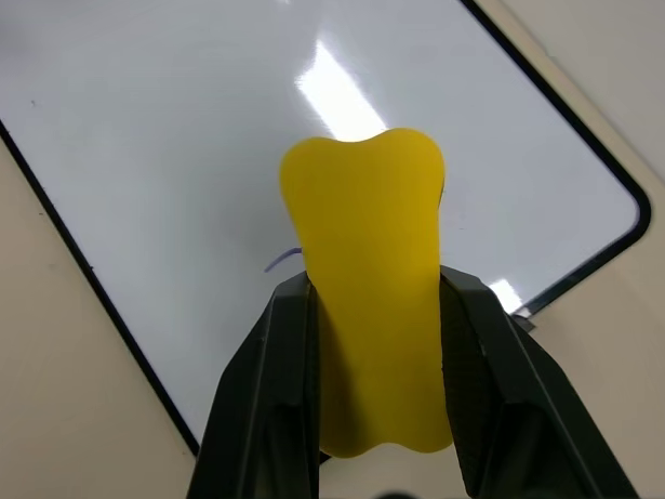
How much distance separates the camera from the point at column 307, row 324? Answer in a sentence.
It's about 75 mm away.

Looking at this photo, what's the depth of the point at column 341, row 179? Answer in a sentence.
That's 91 mm.

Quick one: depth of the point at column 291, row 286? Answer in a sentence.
Its depth is about 89 mm.

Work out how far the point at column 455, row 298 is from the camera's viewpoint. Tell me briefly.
Close to 81 mm.

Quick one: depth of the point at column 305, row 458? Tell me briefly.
Approximately 66 mm.

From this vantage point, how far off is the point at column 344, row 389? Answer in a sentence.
The point at column 344, row 389 sits about 89 mm away.

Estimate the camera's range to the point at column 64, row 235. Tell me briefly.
196 mm.

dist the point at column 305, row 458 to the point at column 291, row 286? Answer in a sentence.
The distance is about 34 mm.

